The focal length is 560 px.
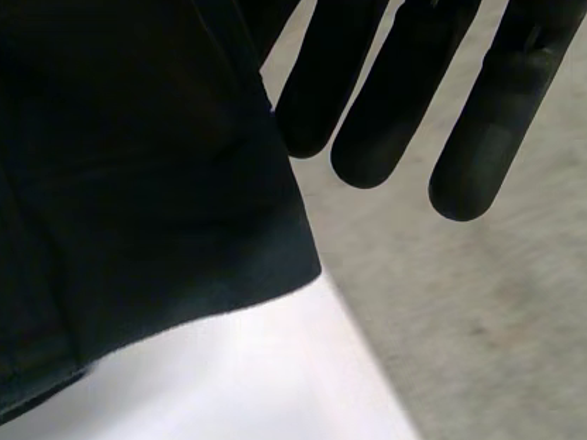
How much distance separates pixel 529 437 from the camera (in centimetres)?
54.0

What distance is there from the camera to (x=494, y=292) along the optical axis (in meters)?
0.539

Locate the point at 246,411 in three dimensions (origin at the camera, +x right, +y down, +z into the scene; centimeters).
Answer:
(-2.7, 10.9, 32.1)

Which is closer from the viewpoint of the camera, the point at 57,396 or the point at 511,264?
the point at 57,396

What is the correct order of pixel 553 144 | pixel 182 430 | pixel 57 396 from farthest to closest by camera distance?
pixel 553 144 > pixel 182 430 > pixel 57 396

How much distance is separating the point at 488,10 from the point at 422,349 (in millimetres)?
337

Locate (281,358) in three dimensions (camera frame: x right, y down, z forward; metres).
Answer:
(-0.008, 0.097, 0.394)

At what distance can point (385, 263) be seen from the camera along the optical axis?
0.570 m

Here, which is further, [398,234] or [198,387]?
[398,234]

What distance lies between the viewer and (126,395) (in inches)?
9.68

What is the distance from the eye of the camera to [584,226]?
0.509 m

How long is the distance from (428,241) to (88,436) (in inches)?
15.92

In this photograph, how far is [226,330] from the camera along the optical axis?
0.347 meters

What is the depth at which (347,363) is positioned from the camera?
50.5cm

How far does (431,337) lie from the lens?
0.562 m

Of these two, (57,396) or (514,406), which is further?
(514,406)

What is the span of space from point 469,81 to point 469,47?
0.106 ft

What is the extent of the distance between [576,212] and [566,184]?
1.08 inches

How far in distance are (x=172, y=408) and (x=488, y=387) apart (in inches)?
15.06

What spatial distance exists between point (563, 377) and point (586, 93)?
26.5 centimetres

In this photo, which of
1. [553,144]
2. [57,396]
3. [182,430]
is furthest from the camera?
[553,144]

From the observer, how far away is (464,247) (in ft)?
1.786

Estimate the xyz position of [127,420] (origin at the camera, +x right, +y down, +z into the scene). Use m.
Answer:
(-0.071, 0.086, 0.239)
